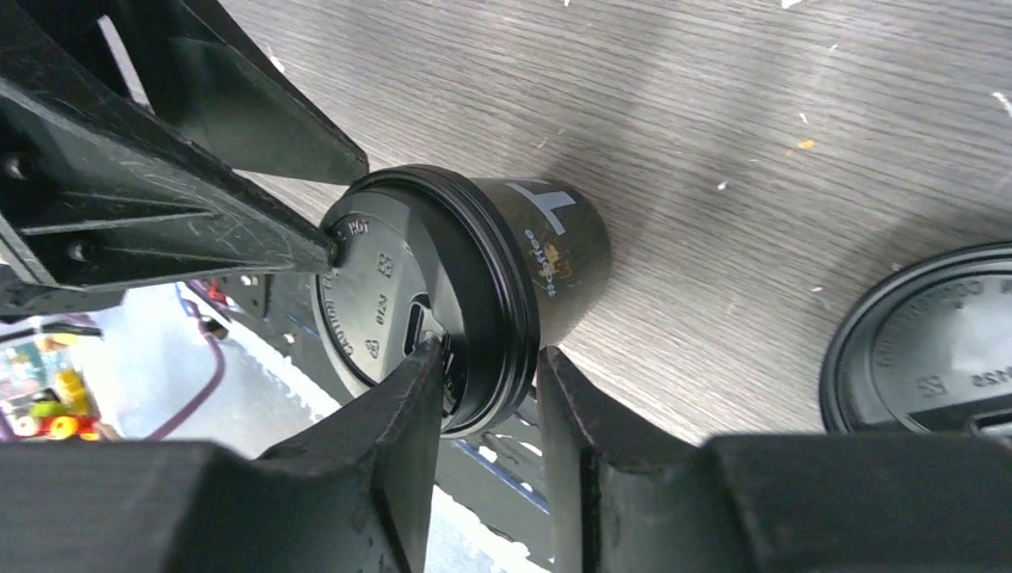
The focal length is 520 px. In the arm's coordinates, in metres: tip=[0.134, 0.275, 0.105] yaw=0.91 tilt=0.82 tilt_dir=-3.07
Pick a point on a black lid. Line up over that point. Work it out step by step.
Black lid: at (419, 283)
Spot straight below the gripper: (492, 354)
Gap right in the picture: about -0.020 m
Gap up in the picture: about 0.020 m
Picture right, in the arm's axes = (cos(yaw), sin(yaw)) = (cos(0.91), sin(0.91)) = (0.614, 0.790)
Picture up, in the arm's axes = (-sin(yaw), cos(yaw)) = (-0.790, 0.614)
Move = gap right * picture right + gap up * picture up = -0.020 * (0.614, 0.790) + 0.020 * (-0.790, 0.614) = (-0.028, -0.004) m
Target = tip + move = (0.134, 0.275) + (-0.028, -0.004) = (0.106, 0.271) m
Distance to move = sqrt((-0.028)^2 + (-0.004)^2) = 0.028 m
Lined up already (within 0.02 m)? 0.028 >= 0.02, so no
